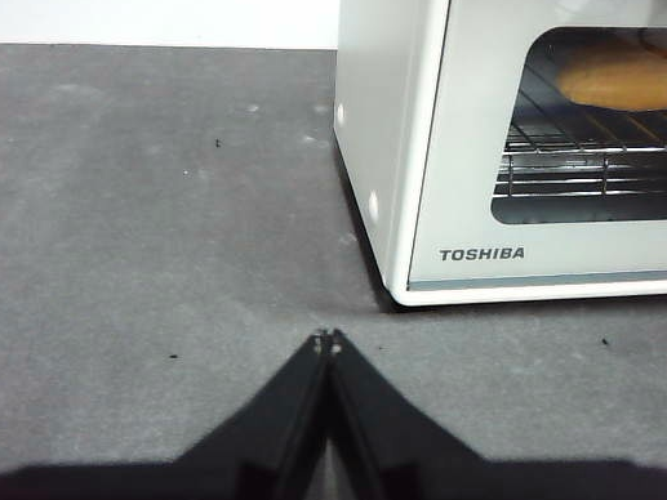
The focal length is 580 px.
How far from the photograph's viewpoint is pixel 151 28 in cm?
67.1

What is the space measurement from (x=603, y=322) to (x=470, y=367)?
84 millimetres

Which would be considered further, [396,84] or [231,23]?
[231,23]

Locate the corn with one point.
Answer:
(647, 72)

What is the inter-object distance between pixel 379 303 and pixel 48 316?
0.556ft

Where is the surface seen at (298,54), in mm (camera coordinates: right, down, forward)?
(-40, -226, 670)

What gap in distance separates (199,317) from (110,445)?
0.079 metres

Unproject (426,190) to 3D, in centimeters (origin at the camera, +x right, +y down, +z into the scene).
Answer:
(3.9, -2.5, 24.7)

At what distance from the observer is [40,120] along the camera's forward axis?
488 millimetres

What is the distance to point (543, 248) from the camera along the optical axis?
0.274 meters

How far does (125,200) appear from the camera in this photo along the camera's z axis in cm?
39.0

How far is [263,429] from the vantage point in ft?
0.285

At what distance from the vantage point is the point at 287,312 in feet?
1.006

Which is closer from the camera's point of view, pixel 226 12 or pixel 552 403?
pixel 552 403

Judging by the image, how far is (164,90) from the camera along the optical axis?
22.01 inches

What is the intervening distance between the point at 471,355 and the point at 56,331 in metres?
0.203

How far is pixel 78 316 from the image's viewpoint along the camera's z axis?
0.297 metres

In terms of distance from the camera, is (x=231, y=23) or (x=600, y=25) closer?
(x=600, y=25)
